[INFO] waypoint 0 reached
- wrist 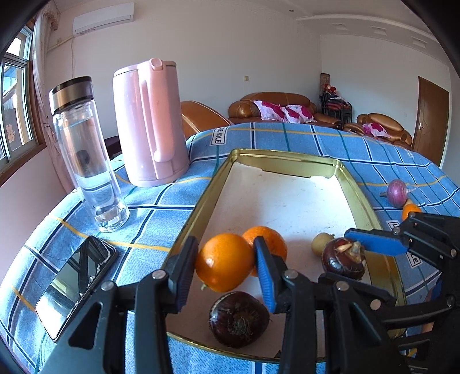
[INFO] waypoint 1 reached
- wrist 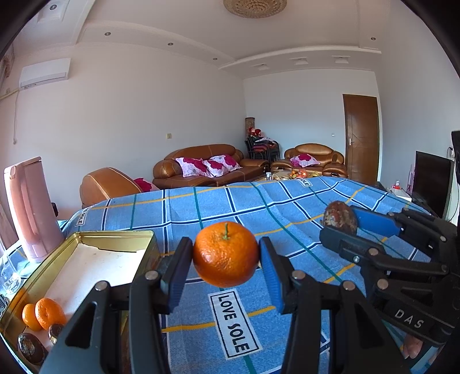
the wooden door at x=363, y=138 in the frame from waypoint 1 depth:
2915 mm
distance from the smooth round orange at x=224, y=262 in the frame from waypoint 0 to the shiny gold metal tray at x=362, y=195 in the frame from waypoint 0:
193 mm
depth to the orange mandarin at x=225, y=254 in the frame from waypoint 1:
101 mm
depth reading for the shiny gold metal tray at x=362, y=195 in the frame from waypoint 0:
171 mm
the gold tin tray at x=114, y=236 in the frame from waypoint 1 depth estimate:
267 mm
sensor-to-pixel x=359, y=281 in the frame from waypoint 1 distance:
170 mm
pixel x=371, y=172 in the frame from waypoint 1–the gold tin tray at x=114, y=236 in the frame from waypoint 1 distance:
4563 mm
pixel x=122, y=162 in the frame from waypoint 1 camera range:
2181 mm
